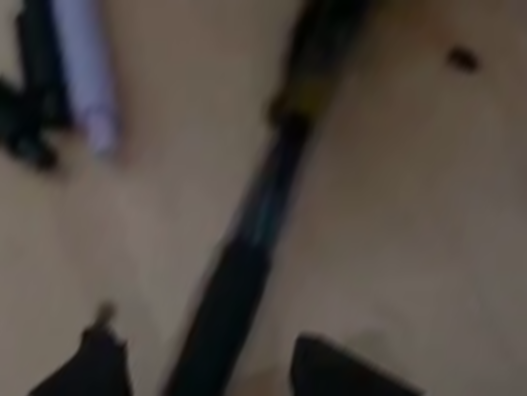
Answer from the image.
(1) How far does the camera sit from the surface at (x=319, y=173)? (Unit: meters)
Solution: Around 0.138 m.
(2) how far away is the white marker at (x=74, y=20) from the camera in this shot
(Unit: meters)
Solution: Around 0.161 m.
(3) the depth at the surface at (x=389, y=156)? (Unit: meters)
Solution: Around 0.137 m.
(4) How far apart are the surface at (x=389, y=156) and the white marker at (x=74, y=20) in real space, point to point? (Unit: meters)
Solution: Around 0.087 m.
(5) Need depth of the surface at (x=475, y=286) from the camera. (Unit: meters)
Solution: Around 0.124 m.
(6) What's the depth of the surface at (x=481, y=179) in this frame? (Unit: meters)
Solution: Around 0.132 m.
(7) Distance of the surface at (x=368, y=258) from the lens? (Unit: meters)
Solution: Around 0.129 m.
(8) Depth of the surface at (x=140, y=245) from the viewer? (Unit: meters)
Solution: Around 0.138 m.
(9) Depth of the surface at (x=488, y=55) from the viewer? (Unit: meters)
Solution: Around 0.143 m.
